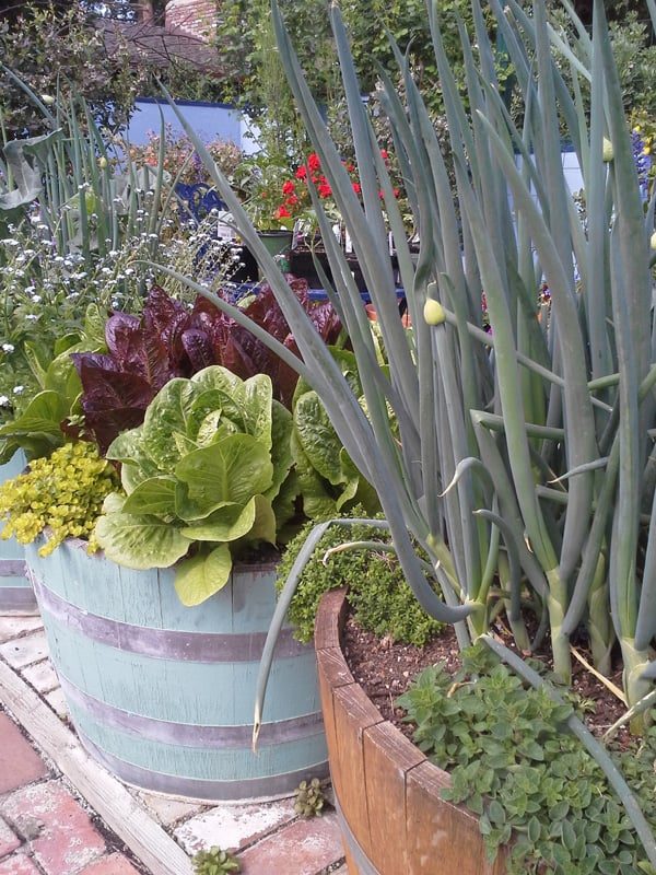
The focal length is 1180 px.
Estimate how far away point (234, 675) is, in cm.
204.0
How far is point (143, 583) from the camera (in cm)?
199.4
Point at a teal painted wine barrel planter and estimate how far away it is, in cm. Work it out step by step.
Pixel: (179, 678)
Endpoints: (26, 558), (324, 774)
Size in pixels = √((324 − 26)² + (774 − 558)²) = 368 px
Actual size ≈ 64.9 cm
Depth = focal length × actual size ÷ size in pixels = 1180 × 64.9 ÷ 368 = 208.1 cm
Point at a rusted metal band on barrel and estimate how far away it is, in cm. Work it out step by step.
Pixel: (164, 636)
Endpoints: (42, 609), (311, 649)
Size in pixels = √((311 − 42)² + (649 − 609)²) = 272 px
Actual size ≈ 46.6 cm
Depth = focal length × actual size ÷ size in pixels = 1180 × 46.6 ÷ 272 = 202.2 cm
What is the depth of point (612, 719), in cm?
162.1
